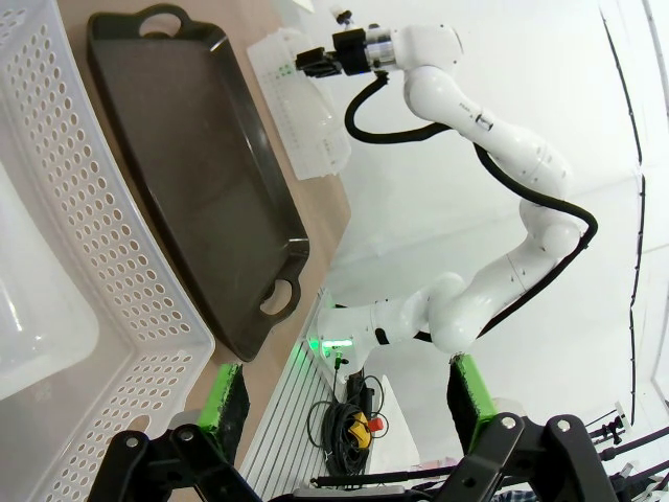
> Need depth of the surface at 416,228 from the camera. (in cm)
roughly 161.5 cm
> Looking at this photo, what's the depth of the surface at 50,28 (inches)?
roughly 6.3 in
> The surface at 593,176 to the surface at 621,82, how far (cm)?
roughly 39.8 cm
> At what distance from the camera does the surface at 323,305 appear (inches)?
roughly 41.6 in
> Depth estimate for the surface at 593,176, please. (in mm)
roughly 1217 mm
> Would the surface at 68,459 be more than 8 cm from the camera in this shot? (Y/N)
Y
